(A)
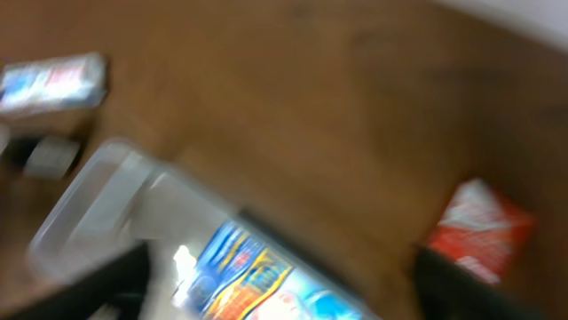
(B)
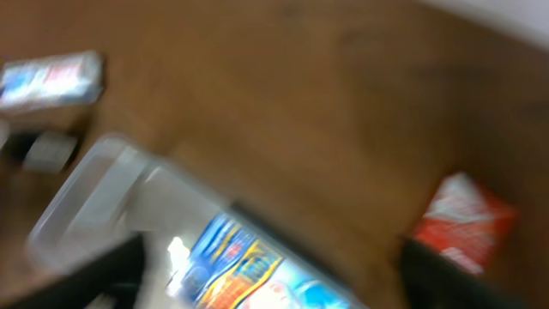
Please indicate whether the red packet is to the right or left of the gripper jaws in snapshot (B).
right
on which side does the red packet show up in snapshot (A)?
right
